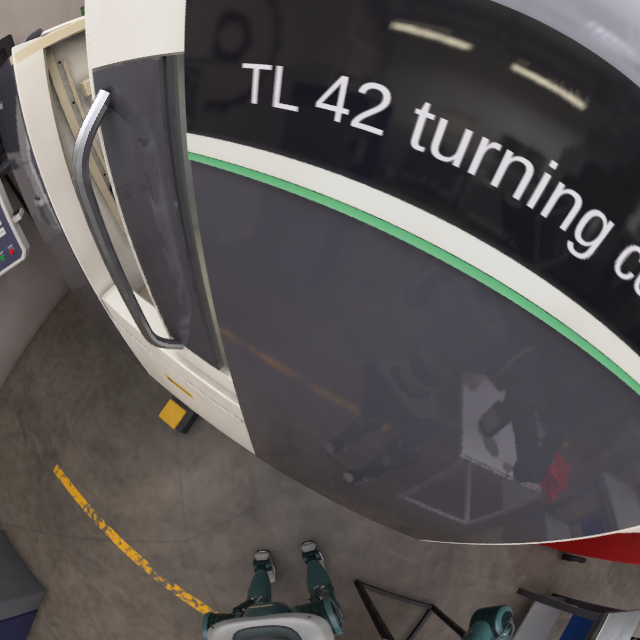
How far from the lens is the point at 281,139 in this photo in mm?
172

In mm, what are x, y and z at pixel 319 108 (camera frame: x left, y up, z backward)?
(0, 126, -145)

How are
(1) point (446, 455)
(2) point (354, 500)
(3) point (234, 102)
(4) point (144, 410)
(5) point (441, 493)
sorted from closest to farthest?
(3) point (234, 102)
(1) point (446, 455)
(5) point (441, 493)
(2) point (354, 500)
(4) point (144, 410)

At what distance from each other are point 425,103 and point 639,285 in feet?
0.54

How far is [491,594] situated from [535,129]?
219.1 cm

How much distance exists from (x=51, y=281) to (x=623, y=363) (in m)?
2.80

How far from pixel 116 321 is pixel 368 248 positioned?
1193 mm

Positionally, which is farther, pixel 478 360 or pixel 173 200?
pixel 173 200

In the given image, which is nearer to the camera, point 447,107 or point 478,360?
point 447,107

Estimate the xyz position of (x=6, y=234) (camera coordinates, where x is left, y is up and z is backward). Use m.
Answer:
(1.430, 0.390, -0.758)

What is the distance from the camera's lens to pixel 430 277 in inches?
7.64

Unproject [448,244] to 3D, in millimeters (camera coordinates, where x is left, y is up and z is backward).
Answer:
(-79, 47, -167)

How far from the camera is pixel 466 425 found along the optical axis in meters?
0.29

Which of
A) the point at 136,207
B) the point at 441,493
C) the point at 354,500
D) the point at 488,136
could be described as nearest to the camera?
the point at 488,136

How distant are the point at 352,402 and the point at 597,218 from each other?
34.0 centimetres

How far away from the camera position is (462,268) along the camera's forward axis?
0.17 meters

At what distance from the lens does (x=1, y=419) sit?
4.115ft

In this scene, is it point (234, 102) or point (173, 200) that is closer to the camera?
point (234, 102)

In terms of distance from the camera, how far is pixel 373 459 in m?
0.51

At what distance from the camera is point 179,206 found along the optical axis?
34.8 cm

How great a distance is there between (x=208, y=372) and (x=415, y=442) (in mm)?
613

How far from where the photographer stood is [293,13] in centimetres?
10.3

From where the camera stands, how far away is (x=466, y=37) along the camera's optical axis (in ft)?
0.26
